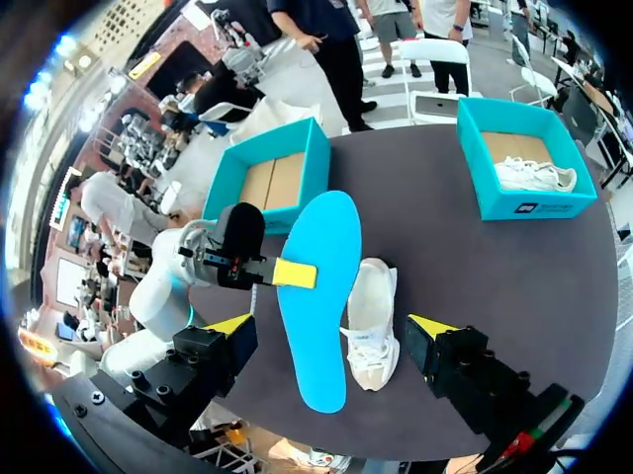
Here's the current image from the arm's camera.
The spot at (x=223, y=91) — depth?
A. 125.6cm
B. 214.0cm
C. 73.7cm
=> A
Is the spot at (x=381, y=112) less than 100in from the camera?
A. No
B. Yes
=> B
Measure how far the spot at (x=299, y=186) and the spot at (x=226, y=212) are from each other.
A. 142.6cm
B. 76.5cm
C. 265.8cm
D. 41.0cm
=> D
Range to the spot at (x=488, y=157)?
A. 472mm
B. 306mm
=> B
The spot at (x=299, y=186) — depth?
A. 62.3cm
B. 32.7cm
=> A
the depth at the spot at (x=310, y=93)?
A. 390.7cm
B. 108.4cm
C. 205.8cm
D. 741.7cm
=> C
